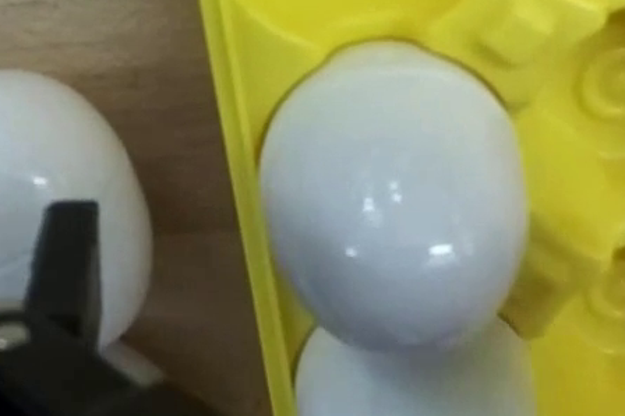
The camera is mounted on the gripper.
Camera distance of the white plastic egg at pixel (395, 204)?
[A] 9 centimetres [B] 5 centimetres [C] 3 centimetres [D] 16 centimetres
[D]
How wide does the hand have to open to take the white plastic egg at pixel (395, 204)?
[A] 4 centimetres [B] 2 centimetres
[A]
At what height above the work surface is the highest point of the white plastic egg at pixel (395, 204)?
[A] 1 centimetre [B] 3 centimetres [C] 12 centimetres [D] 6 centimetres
[D]
